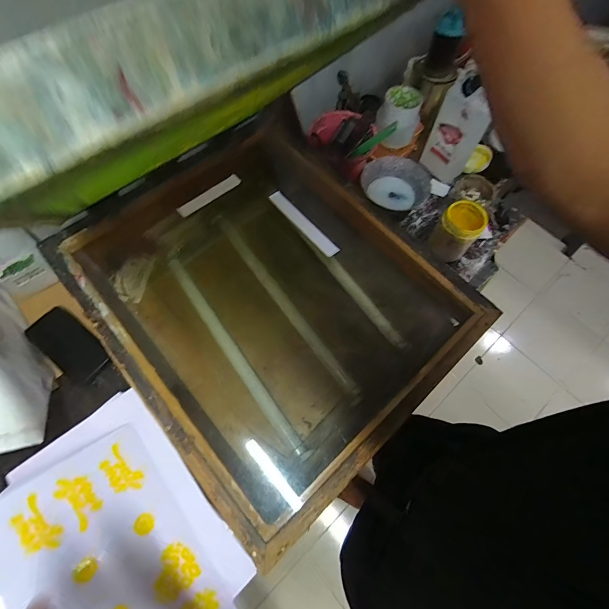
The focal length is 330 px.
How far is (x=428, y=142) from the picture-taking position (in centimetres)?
77.3

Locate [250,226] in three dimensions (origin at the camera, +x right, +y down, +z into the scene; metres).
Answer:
(-0.112, -0.162, 0.684)

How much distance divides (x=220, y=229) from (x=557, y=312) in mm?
1748

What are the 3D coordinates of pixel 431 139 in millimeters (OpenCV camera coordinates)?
(292, -380, 764)

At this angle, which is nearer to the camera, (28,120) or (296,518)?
(28,120)

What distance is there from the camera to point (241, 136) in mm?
637

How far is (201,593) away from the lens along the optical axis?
1.467 ft

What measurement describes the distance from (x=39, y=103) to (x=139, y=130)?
0.035 metres

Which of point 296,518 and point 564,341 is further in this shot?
point 564,341

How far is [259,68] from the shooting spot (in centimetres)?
16.7

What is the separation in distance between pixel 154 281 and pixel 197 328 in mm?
131

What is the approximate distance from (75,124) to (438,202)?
78.9 cm

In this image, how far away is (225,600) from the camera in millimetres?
449

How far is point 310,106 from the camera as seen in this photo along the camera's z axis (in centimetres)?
100.8

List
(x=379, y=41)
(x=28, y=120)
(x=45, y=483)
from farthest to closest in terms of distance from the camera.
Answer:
(x=379, y=41), (x=45, y=483), (x=28, y=120)

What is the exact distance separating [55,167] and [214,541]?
52.9cm

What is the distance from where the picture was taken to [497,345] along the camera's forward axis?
55.86 inches

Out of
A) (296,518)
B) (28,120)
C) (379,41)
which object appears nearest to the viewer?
(28,120)

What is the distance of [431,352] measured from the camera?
0.645 m

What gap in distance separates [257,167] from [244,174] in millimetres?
31

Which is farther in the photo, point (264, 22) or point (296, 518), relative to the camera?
point (296, 518)

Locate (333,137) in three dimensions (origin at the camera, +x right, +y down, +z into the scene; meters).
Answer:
(0.065, -0.372, 0.736)

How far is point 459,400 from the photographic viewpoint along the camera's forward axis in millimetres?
1461
